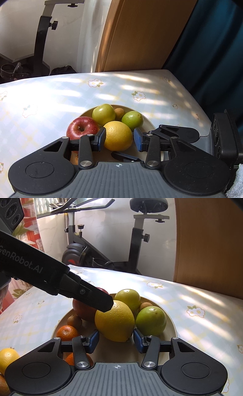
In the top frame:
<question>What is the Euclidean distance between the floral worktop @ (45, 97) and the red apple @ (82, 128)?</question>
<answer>Approx. 6.3 inches</answer>
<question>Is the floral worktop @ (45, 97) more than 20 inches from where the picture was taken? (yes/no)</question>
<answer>No</answer>
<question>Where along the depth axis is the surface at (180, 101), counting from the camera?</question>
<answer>Approx. 15.4 inches</answer>
